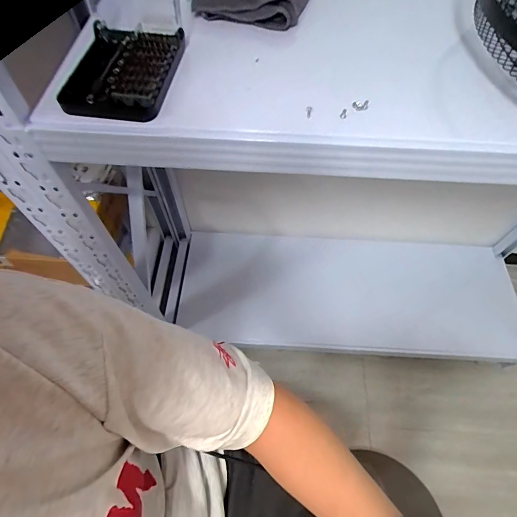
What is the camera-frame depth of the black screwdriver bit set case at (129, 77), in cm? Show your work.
Edges: (60, 105), (182, 29)
True size parallel to the image plane: about 17.1 cm
Apparent size = sqrt((182 - 60)^2 + (105 - 29)^2) = 144 px
Focal length: about 340 px
Distance from the camera = focal length * true size / apparent size = 340 * 17.1 / 144 = 40.4 cm
